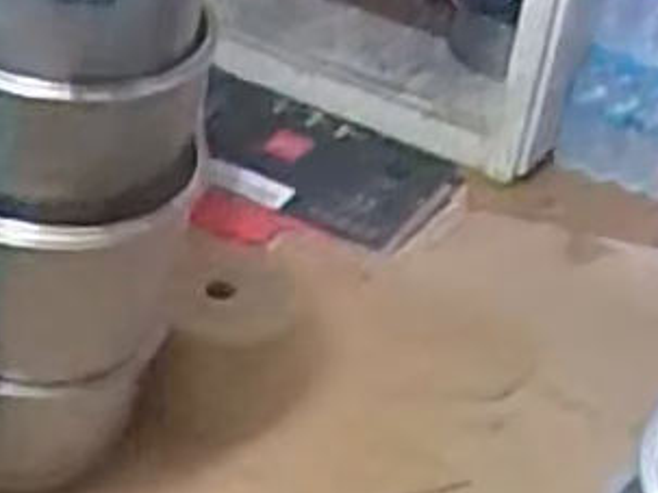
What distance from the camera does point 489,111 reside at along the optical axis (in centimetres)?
269.3

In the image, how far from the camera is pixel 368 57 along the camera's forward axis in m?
2.703

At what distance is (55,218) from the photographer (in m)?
1.484

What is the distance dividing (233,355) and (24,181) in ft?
1.537

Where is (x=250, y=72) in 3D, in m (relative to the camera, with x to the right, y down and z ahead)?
(-0.152, -0.339, 2.678)

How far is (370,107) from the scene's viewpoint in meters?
2.700

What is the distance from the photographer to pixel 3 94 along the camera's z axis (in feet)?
4.641

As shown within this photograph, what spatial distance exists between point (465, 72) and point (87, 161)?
138.5 cm

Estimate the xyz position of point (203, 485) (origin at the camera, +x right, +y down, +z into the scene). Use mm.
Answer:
(-164, 305, 1804)

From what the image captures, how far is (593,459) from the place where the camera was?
2019mm

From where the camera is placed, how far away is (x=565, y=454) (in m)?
2.025

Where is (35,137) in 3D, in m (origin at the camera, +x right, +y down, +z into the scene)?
(-0.309, -0.114, 1.434)

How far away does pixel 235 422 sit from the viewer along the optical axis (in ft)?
6.052

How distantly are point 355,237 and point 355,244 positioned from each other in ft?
0.103

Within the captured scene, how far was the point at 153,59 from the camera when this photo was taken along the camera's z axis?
146.2cm
